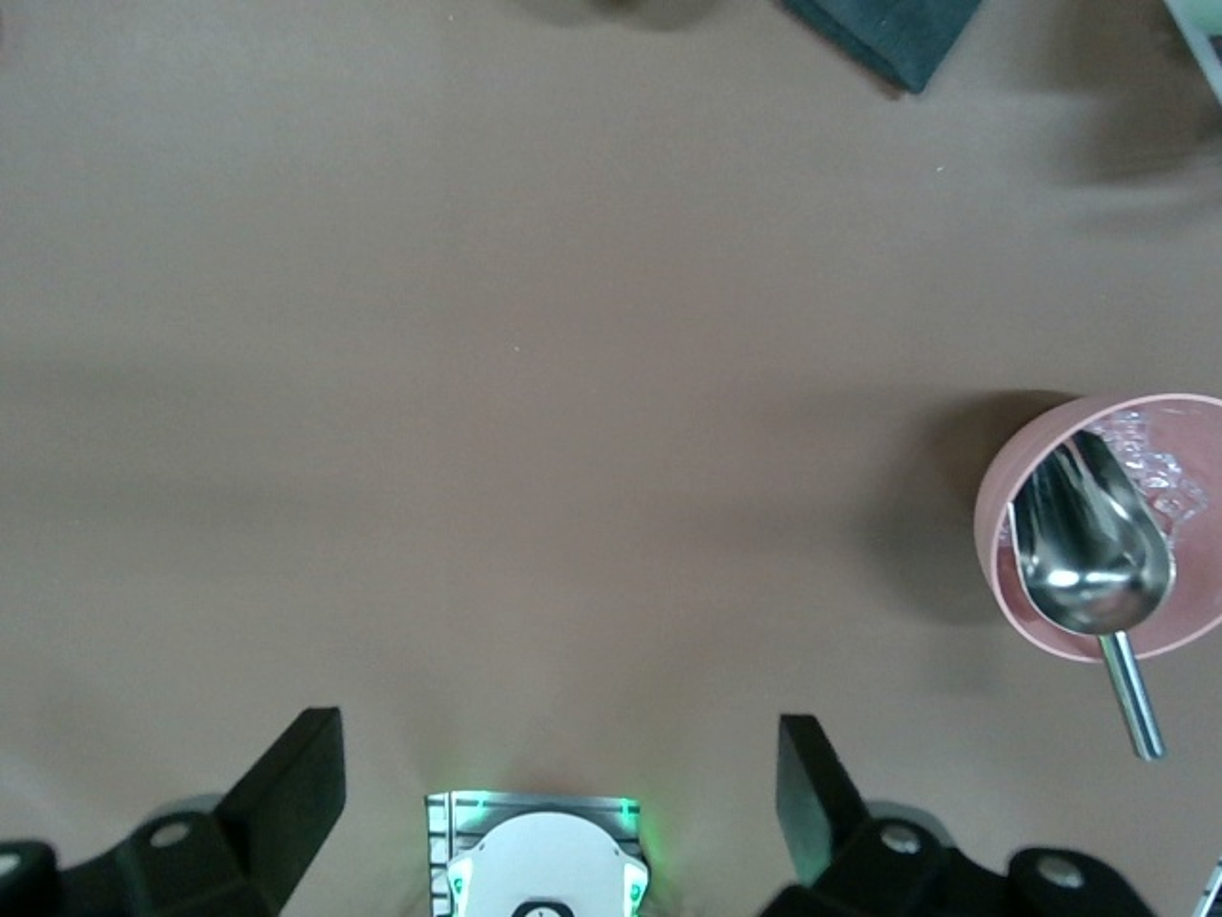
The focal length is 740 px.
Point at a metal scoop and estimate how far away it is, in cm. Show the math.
Pixel: (1091, 564)
Opposite edges: (1067, 630), (1171, 558)
Apparent size = √((1171 - 1067)² + (630 - 558)²) = 126 px
True size ≈ 8.3 cm
Depth = focal length · true size / apparent size = 740 · 8.3 / 126 = 48.7 cm
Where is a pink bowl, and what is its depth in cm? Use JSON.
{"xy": [1014, 556], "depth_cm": 54.4}
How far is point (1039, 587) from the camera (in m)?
0.531
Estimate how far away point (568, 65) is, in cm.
46.6
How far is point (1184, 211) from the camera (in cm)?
49.9
